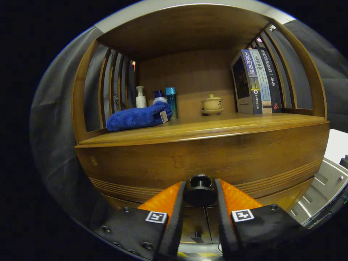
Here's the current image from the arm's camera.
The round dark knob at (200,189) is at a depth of 0.100 m.
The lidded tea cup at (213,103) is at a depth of 0.382 m.
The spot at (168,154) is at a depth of 0.149 m.
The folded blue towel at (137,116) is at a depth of 0.288 m.
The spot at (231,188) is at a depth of 0.098 m.
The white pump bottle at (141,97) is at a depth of 0.484 m.
